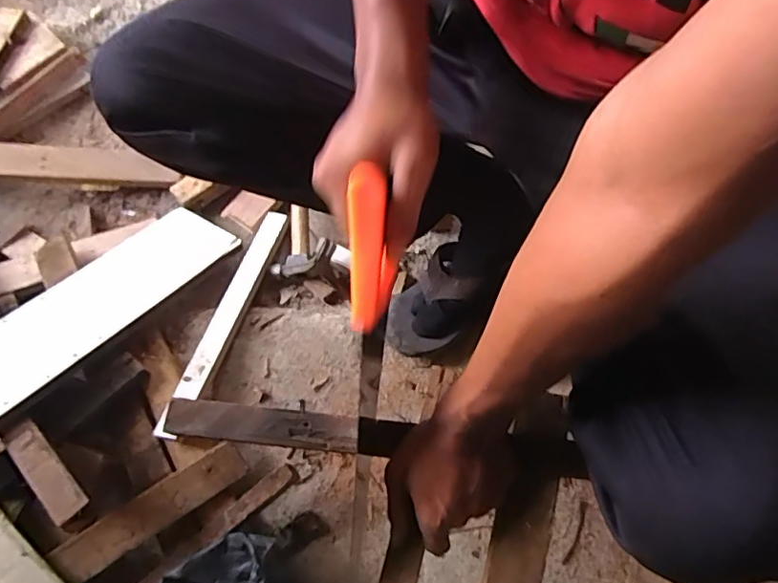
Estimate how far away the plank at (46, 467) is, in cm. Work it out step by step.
Edges: (13, 427), (76, 518)
Real span ≈ 11.1 cm
Apparent span = sqrt((76 - 13)^2 + (518 - 427)^2) = 111 px
Focal length ≈ 540 px
Distance from the camera = focal length * real span / apparent span = 540 * 11.1 / 111 = 54.0 cm
